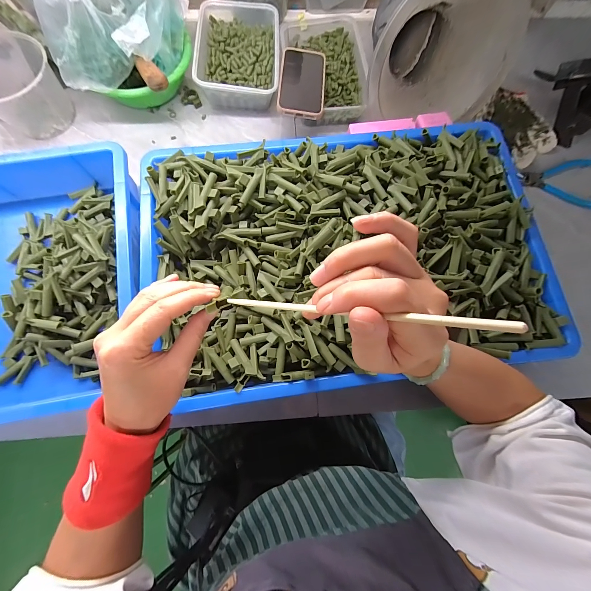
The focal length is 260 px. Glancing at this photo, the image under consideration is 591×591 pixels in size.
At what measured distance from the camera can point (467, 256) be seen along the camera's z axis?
0.34m

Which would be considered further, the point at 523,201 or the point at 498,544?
the point at 523,201

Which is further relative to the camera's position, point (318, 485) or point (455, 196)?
point (455, 196)

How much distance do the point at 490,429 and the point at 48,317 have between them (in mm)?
577

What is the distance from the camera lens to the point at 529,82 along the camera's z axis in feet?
2.20

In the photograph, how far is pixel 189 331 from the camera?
22.5 cm

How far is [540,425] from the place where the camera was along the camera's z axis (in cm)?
25.5

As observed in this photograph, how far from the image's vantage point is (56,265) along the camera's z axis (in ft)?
1.26

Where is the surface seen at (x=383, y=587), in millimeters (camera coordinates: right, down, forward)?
(64, 212, 189)

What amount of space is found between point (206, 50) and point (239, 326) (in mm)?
546

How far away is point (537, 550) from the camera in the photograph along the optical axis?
0.19 meters

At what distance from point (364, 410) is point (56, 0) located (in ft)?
2.35

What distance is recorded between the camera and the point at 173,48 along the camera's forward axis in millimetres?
475

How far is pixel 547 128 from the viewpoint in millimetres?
535

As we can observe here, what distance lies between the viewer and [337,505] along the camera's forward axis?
32.3 cm

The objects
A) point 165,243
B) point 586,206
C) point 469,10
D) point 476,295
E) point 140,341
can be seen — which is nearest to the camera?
point 140,341

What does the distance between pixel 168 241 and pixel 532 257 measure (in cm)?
52.3

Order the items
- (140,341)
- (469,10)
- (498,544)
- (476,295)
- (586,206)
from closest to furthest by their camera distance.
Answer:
1. (140,341)
2. (498,544)
3. (476,295)
4. (469,10)
5. (586,206)

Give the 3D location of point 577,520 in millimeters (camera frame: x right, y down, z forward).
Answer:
(205, 164, 191)

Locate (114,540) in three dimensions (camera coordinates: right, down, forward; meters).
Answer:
(-0.167, 0.224, 0.237)

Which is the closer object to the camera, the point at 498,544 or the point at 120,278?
the point at 498,544

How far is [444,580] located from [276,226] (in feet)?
1.24

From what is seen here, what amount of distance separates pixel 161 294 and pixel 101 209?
0.33 metres
